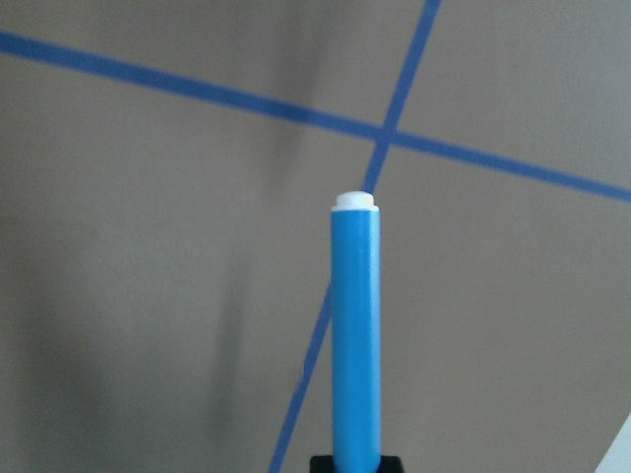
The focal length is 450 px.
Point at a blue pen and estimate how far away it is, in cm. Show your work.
Location: (356, 214)
Edge pixels: (333, 332), (379, 332)
Apparent span = 379 - 333 = 46 px
True span ≈ 1.4 cm
Depth = focal length × true span / apparent span = 450 × 1.4 / 46 = 13.7 cm
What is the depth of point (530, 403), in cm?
49.3
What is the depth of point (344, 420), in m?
0.138
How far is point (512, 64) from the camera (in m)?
0.300
